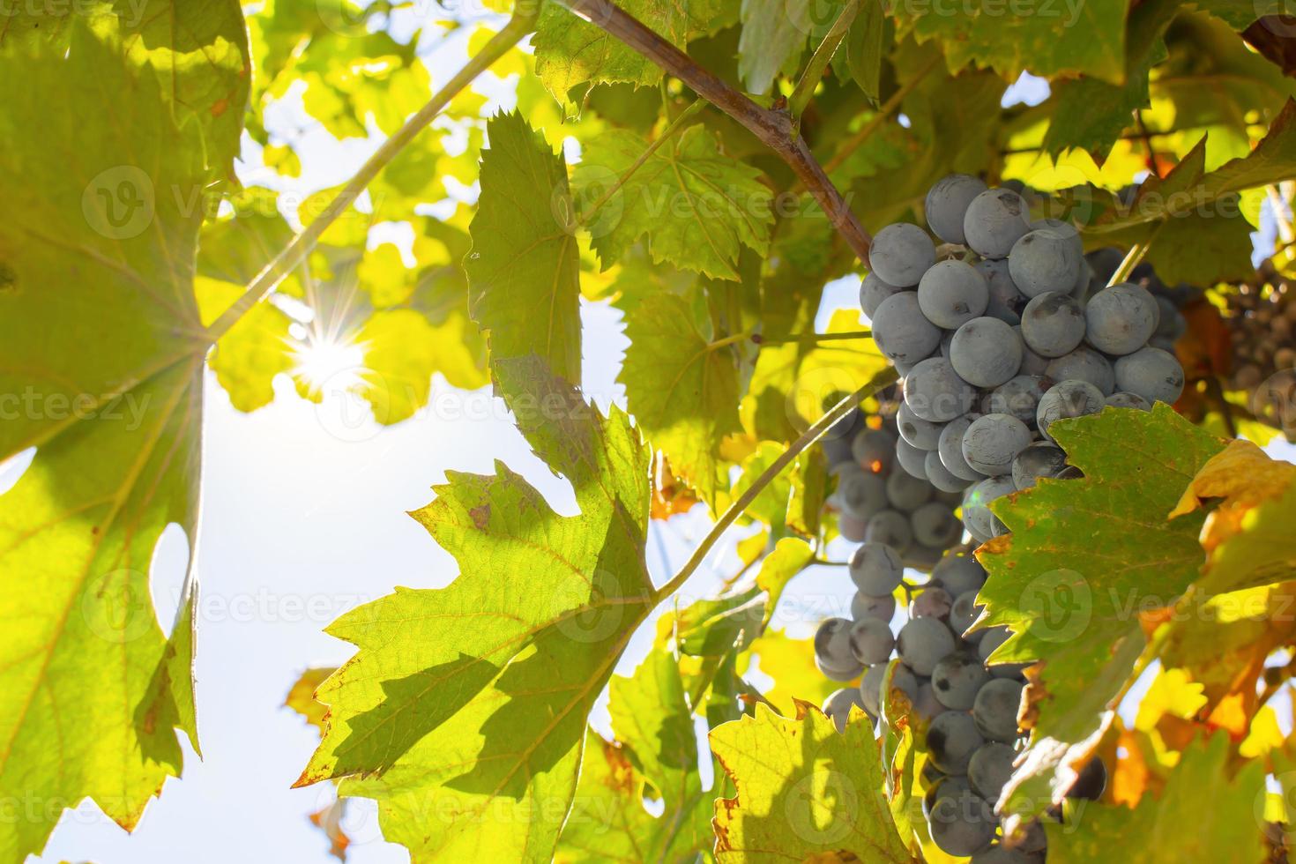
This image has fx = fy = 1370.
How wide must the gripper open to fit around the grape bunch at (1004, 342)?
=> 79mm.
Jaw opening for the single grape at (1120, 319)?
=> 16mm.
